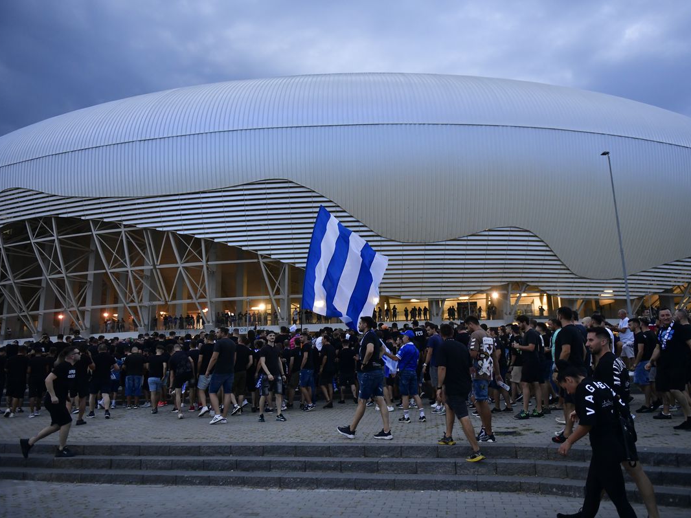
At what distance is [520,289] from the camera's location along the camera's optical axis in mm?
29672

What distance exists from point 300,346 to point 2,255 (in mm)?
28164

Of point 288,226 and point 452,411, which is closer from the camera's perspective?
point 452,411

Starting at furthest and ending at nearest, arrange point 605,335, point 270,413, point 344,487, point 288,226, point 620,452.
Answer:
1. point 288,226
2. point 270,413
3. point 344,487
4. point 605,335
5. point 620,452

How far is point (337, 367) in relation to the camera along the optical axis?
1358 centimetres

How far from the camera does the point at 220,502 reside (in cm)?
643

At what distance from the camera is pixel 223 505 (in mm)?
6302

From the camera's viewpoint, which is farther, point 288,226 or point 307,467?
point 288,226

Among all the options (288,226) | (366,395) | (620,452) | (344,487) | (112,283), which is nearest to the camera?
(620,452)

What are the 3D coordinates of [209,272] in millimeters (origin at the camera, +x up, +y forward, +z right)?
(-718, 30407, -7317)

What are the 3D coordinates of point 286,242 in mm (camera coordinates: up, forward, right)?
(823, 28152, -2943)

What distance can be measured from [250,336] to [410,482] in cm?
684

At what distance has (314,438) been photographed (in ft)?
27.7

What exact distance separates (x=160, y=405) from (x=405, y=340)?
22.0 feet

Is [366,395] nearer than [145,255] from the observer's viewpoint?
Yes

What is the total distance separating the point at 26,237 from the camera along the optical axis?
1418 inches

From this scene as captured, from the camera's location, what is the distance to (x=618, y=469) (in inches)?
172

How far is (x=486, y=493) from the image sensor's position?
6313 mm

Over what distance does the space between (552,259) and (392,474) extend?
24582mm

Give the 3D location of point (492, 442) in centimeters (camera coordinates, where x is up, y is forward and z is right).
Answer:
(-238, 724, 191)

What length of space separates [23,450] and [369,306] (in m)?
5.85

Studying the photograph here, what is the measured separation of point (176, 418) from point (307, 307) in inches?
171

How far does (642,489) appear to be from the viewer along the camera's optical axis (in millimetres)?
4459
